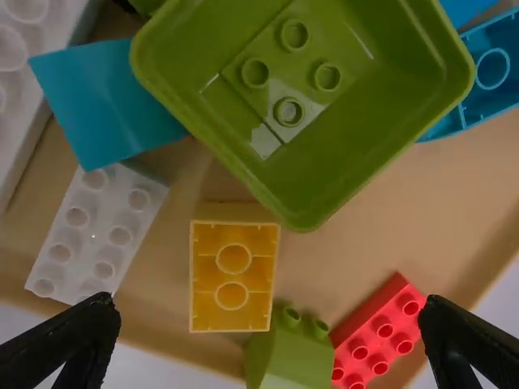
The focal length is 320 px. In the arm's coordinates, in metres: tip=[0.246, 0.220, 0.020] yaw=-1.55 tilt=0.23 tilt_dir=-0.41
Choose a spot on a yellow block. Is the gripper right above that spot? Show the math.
Yellow block: pixel (233, 276)
Going straight down, the gripper lands at: (260, 269)
Gap right in the image ≈ -0.011 m
Gap up in the image ≈ -0.003 m
Image right, in the arm's axes = (cos(yaw), sin(yaw)) = (cos(-1.55), sin(-1.55)) = (0.021, -1.000)
Image up, in the arm's axes = (-sin(yaw), cos(yaw)) = (1.000, 0.021)
Move = gap right × image right + gap up × image up = -0.011 × (0.021, -1.000) + (-0.003) × (1.000, 0.021) = (-0.003, 0.011) m
Target = tip + move = (0.246, 0.220) + (-0.003, 0.011) = (0.243, 0.231) m
Distance to move = √((-0.003)² + 0.011²) = 0.011 m
Lined up (within 0.02 m)? 0.011 < 0.02, so yes
